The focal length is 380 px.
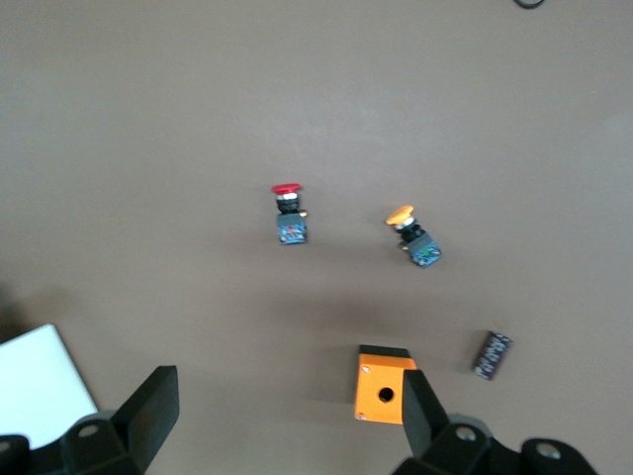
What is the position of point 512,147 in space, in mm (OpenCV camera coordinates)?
(252, -119, 495)

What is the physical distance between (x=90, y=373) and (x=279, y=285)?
327 mm

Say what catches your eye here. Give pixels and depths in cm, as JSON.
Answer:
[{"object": "box", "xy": [385, 384], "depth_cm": 49.2}]

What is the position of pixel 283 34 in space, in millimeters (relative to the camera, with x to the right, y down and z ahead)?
(-46, -264, 490)

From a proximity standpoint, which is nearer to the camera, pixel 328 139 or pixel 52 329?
pixel 328 139

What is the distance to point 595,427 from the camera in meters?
0.546

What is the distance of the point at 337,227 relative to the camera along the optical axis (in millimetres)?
524

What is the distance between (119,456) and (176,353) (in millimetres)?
511

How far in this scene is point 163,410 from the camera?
0.137m

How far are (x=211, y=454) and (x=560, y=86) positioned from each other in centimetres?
71.7

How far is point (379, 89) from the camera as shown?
19.44 inches

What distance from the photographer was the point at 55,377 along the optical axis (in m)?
0.537

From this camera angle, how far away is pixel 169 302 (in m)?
0.555

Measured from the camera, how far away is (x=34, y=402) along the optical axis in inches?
19.49

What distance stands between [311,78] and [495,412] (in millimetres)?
535

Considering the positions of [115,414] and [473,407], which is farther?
[473,407]

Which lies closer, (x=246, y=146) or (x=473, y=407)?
(x=246, y=146)

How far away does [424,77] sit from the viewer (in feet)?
1.602
